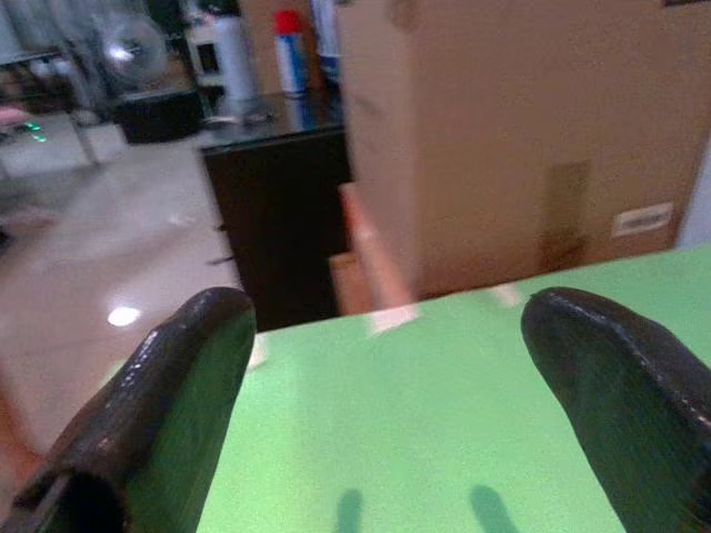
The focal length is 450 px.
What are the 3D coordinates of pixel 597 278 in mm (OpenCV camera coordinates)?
(237, 13, 444)

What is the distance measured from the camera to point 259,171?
821 mm

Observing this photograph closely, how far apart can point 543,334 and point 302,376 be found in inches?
11.75

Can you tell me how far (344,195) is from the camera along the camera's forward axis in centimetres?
85.2

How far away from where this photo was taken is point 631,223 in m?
0.495

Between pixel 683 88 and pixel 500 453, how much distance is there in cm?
39.1

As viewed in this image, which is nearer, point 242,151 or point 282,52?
point 242,151

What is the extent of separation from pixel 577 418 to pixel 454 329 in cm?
32.3

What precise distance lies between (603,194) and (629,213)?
0.153 ft

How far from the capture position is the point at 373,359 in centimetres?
37.9

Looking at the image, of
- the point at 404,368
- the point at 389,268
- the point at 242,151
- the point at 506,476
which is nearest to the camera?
the point at 506,476

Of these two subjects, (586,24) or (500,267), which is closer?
(586,24)

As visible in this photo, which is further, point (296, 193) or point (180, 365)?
point (296, 193)

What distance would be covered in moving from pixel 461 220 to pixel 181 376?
411mm

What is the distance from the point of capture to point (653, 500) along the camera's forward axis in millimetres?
65

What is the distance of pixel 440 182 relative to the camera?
42.7 cm

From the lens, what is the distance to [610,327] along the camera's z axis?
0.245 feet

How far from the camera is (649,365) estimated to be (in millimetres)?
66

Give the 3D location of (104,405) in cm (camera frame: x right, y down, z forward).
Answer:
(-3.4, 1.9, 6.0)

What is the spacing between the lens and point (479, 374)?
13.78 inches

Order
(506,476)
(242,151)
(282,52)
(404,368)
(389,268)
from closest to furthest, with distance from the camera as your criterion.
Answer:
(506,476) < (404,368) < (389,268) < (242,151) < (282,52)

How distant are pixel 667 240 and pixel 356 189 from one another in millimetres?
485

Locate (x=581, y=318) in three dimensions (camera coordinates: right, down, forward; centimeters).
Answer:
(4.1, 1.0, 8.1)
